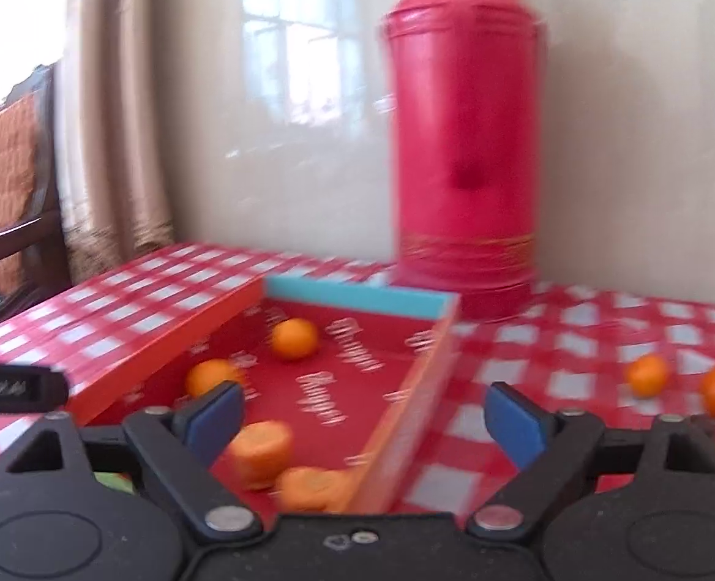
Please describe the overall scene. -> The scene is an indoor setting with a table covered by a red and white checkered cloth, set against a pale, glossy wall that reflects a window. An open box with a red interior and several orange objects inside rests on the table, and a tall red cylindrical container stands behind it. A curtain and part of a dark chair are visible on the left, while a black gripper occupies the foreground.
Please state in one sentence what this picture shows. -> The picture shows a gripper with blue pads in front of a table on which there are an open red box holding orange objects, a tall red container, and further orange objects to the right.
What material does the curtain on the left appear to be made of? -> It appears to be fabric.
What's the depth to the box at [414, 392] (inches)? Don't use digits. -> Nine inches.
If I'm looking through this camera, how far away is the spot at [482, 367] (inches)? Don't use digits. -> Thirteen inches.
